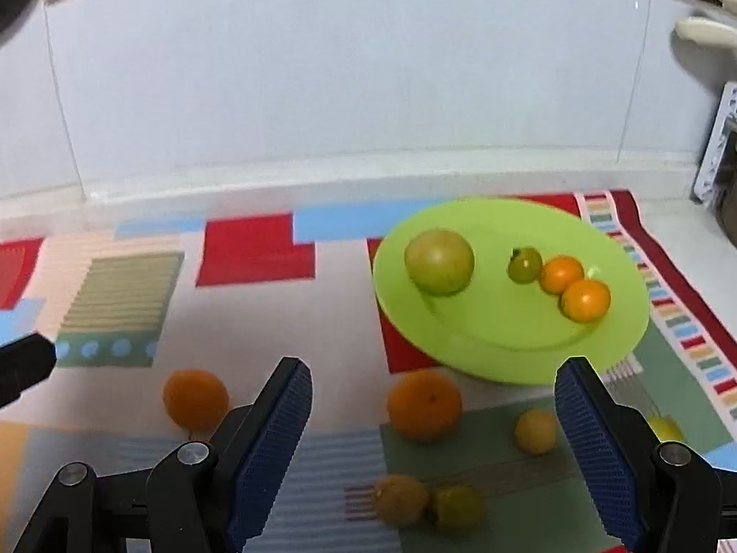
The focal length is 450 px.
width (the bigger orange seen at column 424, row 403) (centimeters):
4.1
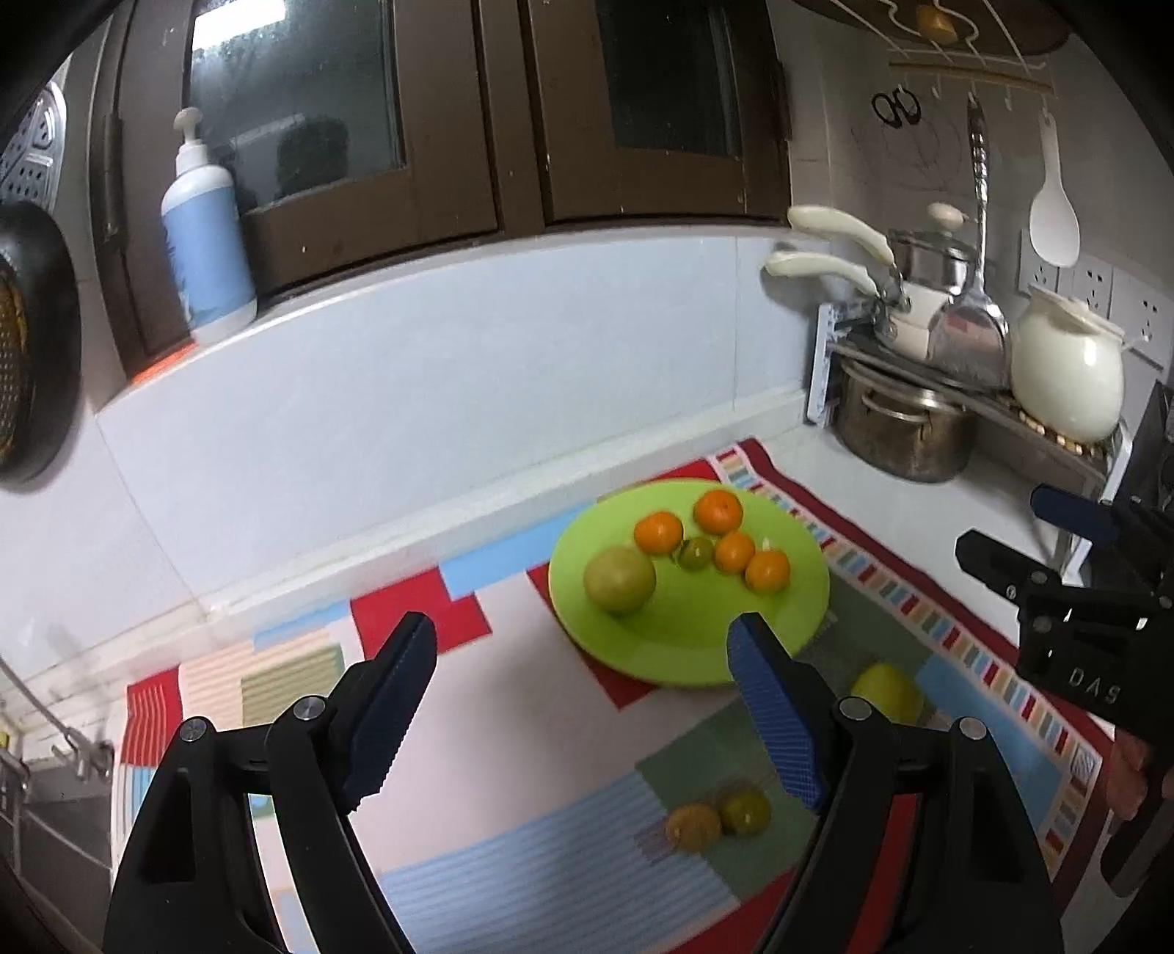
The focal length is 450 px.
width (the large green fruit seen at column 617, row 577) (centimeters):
4.8
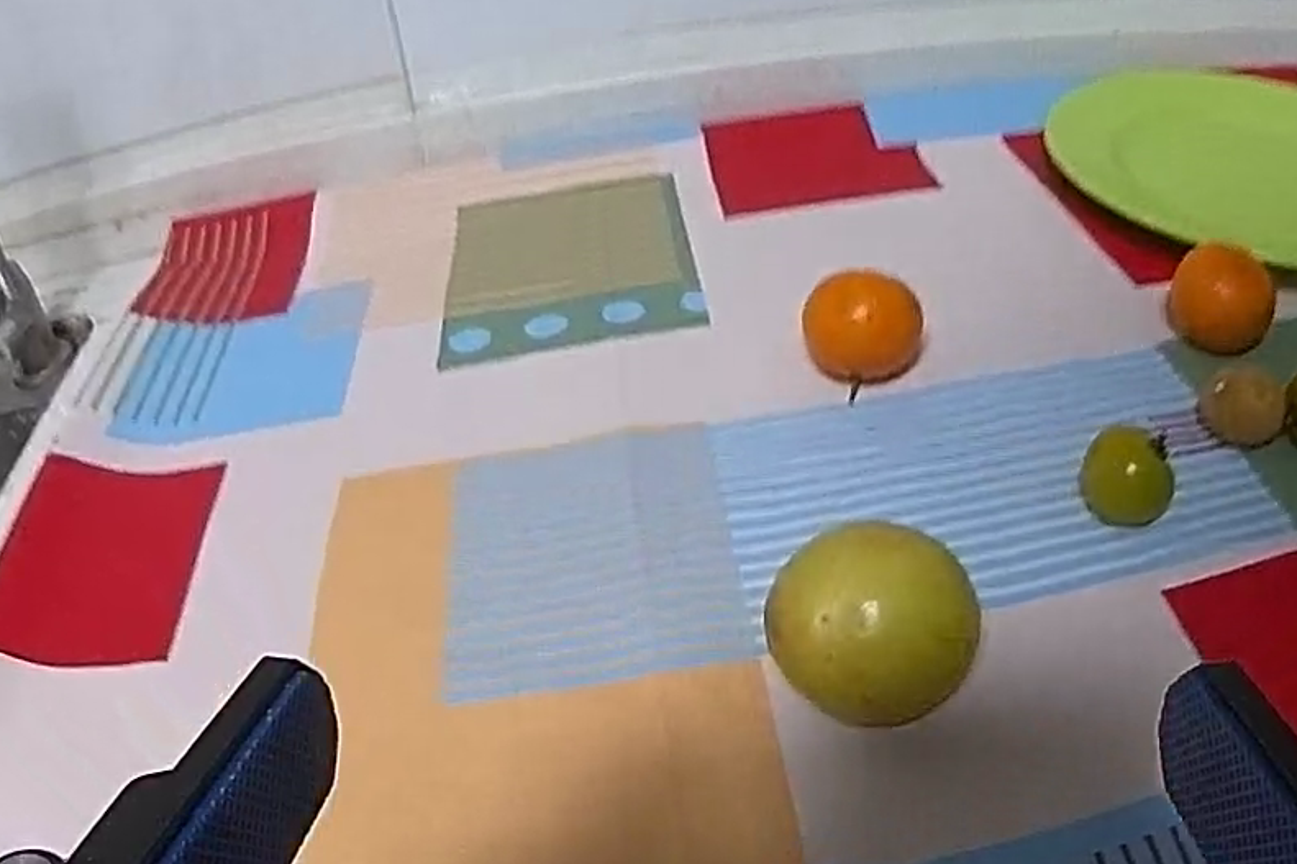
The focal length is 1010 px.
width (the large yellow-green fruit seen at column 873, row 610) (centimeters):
4.8
